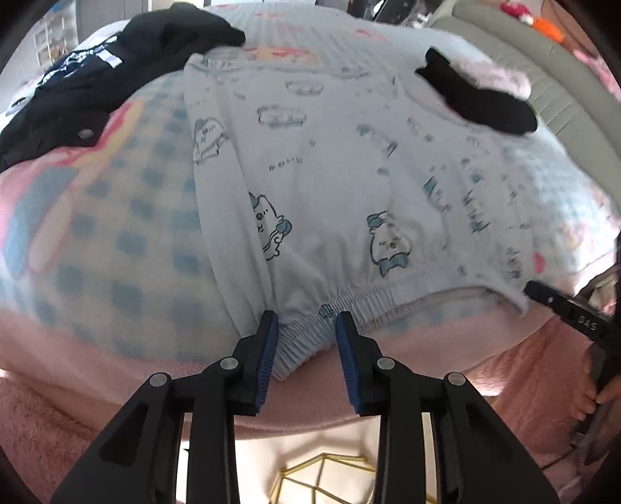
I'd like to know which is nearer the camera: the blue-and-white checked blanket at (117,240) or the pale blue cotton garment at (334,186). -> blue-and-white checked blanket
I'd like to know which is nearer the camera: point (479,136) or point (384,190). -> point (384,190)
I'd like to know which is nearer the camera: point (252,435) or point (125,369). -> point (125,369)
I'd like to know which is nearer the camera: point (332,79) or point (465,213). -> point (465,213)
